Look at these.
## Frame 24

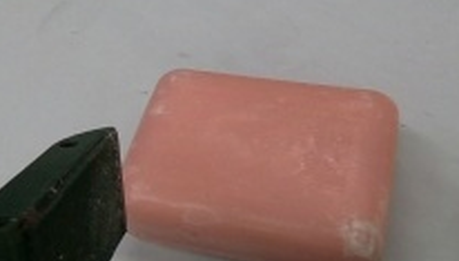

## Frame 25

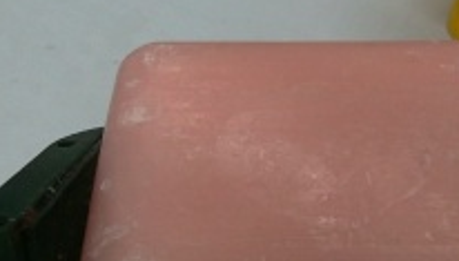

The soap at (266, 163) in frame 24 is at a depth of 13.2 cm.
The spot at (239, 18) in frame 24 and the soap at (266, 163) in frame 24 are 9.1 cm apart.
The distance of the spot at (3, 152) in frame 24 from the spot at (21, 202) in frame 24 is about 12.9 cm.
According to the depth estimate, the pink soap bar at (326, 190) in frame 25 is 7.2 cm from the camera.
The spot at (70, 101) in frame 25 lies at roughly 21.8 cm from the camera.
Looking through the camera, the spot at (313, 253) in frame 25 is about 6.8 cm away.
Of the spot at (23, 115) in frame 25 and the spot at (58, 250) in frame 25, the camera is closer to the spot at (58, 250) in frame 25.
